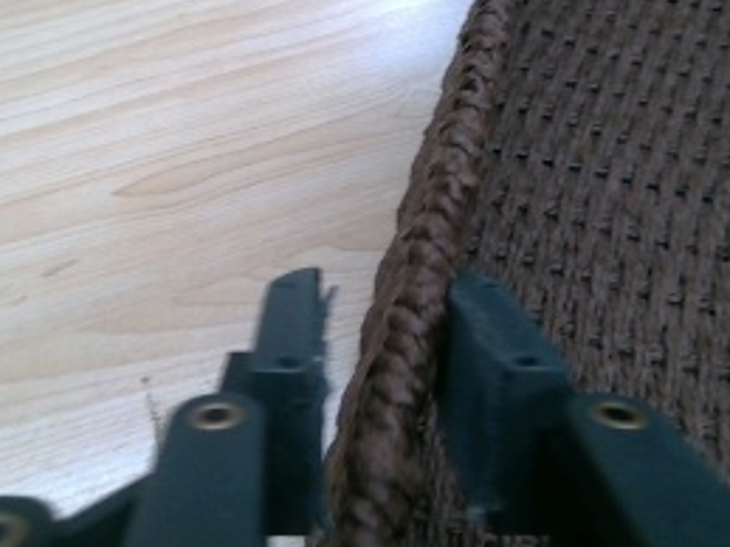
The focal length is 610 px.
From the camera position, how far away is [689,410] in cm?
20.8

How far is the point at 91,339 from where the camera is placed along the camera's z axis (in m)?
0.211

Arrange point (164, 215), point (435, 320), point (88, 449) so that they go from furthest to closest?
point (164, 215)
point (88, 449)
point (435, 320)

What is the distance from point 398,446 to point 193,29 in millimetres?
262

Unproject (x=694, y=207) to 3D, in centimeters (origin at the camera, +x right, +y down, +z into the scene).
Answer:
(12.8, -2.6, 24.9)

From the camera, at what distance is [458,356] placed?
0.302 ft

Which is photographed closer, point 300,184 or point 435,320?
point 435,320

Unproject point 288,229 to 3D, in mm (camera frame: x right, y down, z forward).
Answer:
(-31, -17, 242)

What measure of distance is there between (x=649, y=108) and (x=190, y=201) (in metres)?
0.199

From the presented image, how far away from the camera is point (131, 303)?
0.219m

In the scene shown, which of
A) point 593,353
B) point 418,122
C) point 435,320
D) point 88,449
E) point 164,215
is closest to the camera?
point 435,320

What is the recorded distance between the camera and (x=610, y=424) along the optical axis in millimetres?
70

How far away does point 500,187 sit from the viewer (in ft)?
0.815

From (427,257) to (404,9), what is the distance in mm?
242

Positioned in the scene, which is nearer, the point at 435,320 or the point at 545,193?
the point at 435,320

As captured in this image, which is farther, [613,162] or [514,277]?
[613,162]

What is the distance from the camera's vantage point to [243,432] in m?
0.067

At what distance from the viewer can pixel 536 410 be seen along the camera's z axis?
0.252ft

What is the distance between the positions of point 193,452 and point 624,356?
0.610ft

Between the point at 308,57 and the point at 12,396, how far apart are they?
193 mm

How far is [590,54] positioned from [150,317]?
8.83 inches

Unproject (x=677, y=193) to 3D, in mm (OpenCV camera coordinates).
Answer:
(123, -32, 252)

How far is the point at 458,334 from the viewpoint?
9.3 cm
